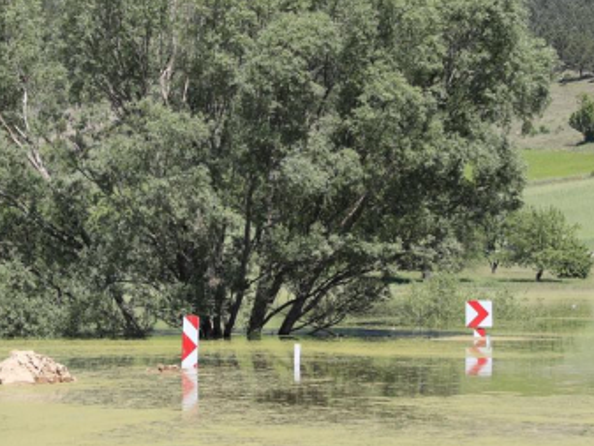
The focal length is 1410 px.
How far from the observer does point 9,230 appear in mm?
37951

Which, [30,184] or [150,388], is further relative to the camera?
[30,184]

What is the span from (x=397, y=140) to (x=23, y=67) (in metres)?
10.6

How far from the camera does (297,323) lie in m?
40.0

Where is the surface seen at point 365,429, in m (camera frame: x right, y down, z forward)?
(0.81, 2.44, 16.72)

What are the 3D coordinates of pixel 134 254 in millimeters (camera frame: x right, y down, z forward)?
(-4071, 794, 35393)

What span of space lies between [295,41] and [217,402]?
51.0 feet

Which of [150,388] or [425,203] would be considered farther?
[425,203]

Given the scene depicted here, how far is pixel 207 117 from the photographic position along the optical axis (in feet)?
120

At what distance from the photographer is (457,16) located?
36.1m

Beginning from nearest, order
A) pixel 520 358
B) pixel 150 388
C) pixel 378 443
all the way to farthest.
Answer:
pixel 378 443
pixel 150 388
pixel 520 358

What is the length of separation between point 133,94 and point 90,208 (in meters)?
3.97

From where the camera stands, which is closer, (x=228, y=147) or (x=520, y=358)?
(x=520, y=358)

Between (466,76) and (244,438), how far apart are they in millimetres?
22436

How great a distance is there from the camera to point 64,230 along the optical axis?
1484 inches

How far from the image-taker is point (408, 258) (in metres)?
36.9

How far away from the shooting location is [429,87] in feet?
120

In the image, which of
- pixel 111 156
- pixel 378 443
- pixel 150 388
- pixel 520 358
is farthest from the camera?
pixel 111 156

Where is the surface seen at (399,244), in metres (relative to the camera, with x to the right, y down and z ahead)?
(2.66, 0.55, 36.56)

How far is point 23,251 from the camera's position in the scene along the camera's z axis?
3812cm

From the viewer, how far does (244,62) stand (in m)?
34.7

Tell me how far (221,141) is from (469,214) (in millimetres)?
7033

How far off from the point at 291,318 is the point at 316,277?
5.91 ft
